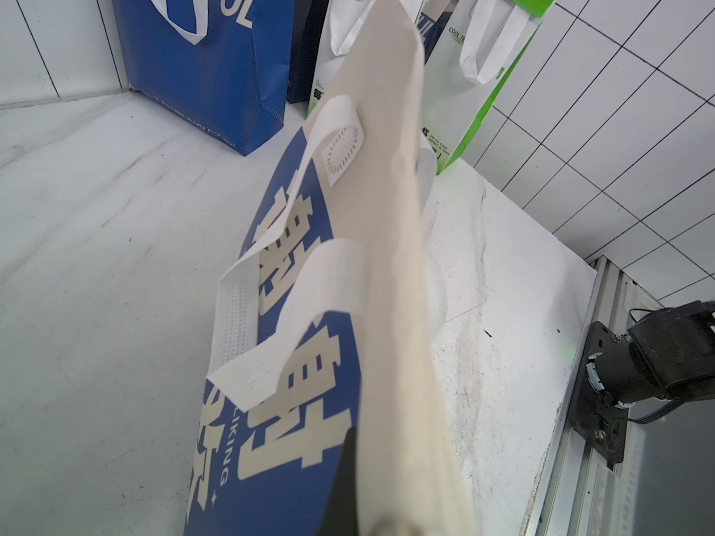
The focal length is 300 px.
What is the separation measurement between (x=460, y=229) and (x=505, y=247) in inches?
3.51

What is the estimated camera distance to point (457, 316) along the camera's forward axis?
401mm

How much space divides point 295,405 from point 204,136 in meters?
0.43

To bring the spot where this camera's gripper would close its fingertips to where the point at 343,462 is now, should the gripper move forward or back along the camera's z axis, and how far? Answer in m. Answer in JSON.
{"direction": "back", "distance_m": 0.018}

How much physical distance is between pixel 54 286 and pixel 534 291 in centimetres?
59.1

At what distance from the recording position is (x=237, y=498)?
5.11 inches

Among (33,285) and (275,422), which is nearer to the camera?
(275,422)

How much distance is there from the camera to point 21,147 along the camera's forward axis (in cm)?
32.1

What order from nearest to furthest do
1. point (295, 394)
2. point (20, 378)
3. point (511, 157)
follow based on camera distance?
point (295, 394) → point (20, 378) → point (511, 157)

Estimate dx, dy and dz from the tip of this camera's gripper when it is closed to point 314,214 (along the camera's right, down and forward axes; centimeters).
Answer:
(-2.1, -7.5, 5.2)

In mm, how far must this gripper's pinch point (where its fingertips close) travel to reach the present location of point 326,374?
21

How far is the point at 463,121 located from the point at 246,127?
34.0 cm

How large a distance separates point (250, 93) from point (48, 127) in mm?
230

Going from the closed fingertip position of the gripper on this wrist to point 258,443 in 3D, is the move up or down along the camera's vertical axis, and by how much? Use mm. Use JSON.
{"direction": "down", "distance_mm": 19}

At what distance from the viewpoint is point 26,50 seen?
362 millimetres

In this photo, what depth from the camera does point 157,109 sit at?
0.42 m

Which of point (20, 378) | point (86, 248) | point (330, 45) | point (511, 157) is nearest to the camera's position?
point (20, 378)

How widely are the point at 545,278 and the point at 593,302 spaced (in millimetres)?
94

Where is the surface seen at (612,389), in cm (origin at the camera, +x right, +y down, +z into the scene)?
(33.0, 14.8, 39.1)

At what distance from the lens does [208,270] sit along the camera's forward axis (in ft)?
1.04

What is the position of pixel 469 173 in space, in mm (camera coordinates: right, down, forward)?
(229, -180, 617)

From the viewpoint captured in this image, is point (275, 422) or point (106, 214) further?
point (106, 214)

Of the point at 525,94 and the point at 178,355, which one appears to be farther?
the point at 525,94

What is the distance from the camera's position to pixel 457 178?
1.947 feet

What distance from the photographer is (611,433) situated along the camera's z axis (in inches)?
14.65

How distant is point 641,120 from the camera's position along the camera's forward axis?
49.3 centimetres

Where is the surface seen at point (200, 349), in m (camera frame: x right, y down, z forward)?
(-0.142, 0.069, 0.273)
